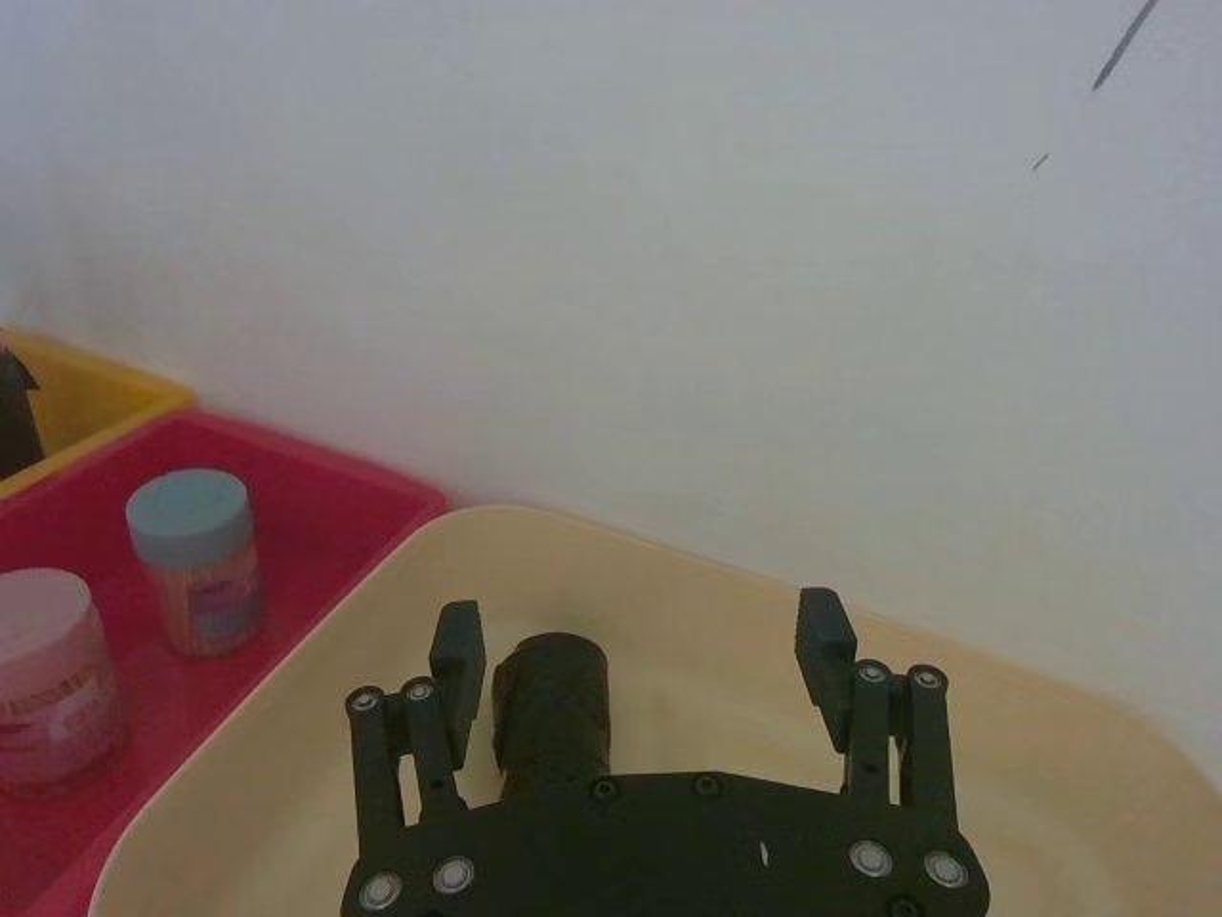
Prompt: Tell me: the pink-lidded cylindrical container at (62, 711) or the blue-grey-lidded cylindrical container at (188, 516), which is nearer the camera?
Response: pink-lidded cylindrical container

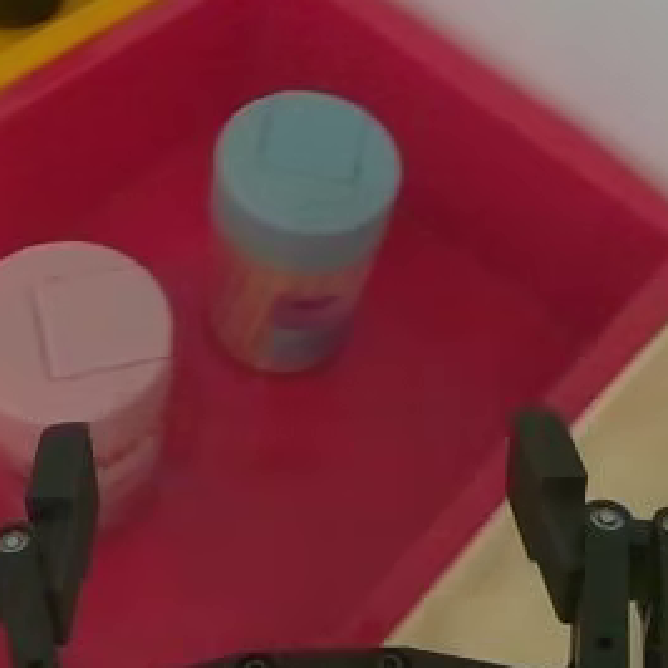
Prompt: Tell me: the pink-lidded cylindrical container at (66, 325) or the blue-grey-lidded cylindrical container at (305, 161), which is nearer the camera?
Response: pink-lidded cylindrical container

